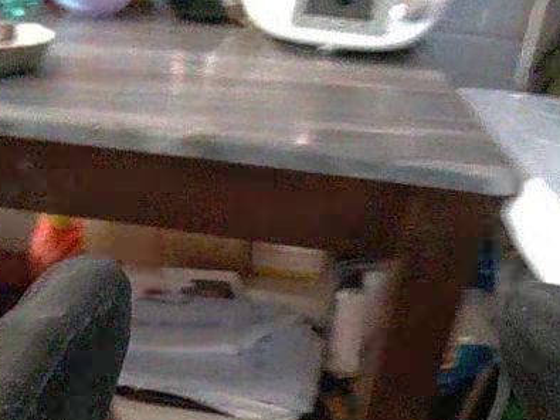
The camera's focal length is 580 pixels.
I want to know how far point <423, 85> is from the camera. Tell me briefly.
About 64.8cm from the camera.

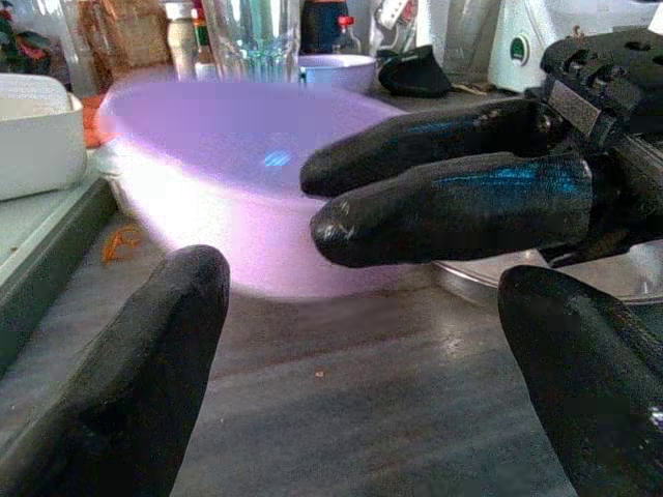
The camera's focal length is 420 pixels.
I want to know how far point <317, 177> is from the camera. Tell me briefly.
About 13.8cm from the camera.

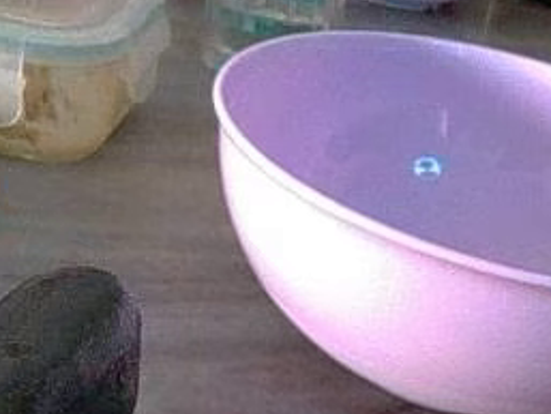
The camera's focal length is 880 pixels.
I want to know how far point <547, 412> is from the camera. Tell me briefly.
About 18.3cm from the camera.

